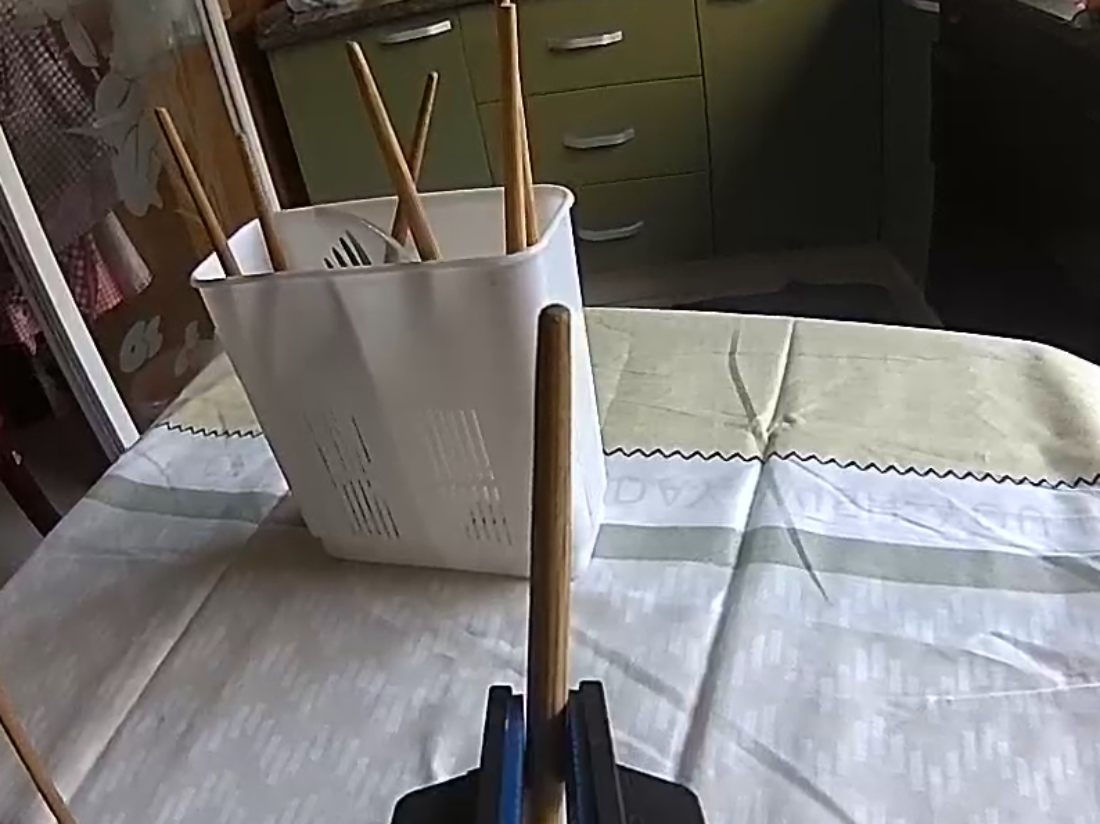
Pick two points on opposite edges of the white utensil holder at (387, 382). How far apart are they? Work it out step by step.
Actual size ~ 15.9 cm
Opposite edges: (378, 198), (420, 564)
Size in the image = sqrt((420 - 378)**2 + (564 - 198)**2) = 368 px
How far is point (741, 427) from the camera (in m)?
0.42
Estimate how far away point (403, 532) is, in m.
0.37
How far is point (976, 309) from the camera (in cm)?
137.4
